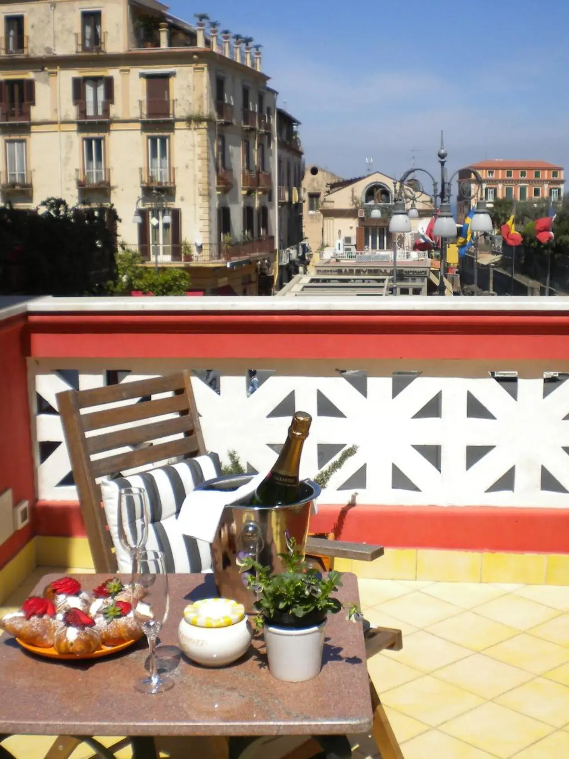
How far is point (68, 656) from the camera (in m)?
2.082
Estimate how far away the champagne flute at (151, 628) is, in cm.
203.3
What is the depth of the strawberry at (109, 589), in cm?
218.2
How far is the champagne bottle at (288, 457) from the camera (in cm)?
249.8
